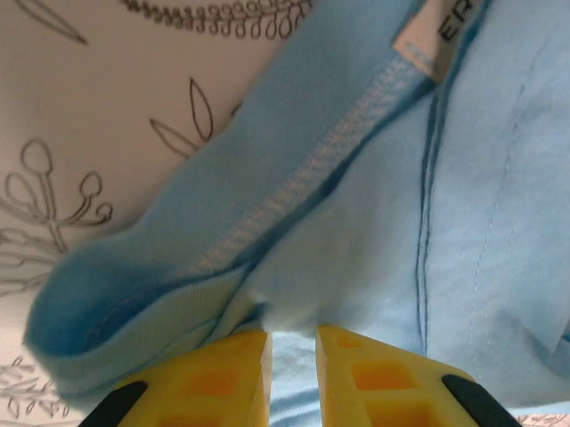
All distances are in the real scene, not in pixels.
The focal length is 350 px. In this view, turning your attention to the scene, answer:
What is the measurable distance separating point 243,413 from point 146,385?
0.068 ft

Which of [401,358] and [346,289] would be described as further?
[346,289]

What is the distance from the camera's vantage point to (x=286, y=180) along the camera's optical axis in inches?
2.73

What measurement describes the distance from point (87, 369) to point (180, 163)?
54 mm

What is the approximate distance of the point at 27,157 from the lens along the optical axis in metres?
0.054

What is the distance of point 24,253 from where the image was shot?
64mm

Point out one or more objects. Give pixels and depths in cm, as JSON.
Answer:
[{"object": "white label", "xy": [419, 40], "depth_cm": 6.1}]

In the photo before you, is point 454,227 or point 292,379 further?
point 292,379

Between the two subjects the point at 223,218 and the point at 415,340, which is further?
the point at 415,340

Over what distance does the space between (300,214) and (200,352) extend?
37mm

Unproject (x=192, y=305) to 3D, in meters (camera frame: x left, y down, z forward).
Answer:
(0.022, 0.021, 0.080)

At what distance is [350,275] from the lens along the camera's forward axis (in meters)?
0.091

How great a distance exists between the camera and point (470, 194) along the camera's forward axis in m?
0.084

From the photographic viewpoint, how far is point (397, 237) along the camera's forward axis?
0.287ft

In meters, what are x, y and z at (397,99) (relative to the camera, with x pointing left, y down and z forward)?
(-0.021, -0.022, 0.067)

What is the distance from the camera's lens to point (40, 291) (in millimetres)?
67

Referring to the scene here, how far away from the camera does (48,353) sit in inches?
2.96

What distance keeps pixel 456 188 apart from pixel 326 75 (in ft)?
0.143
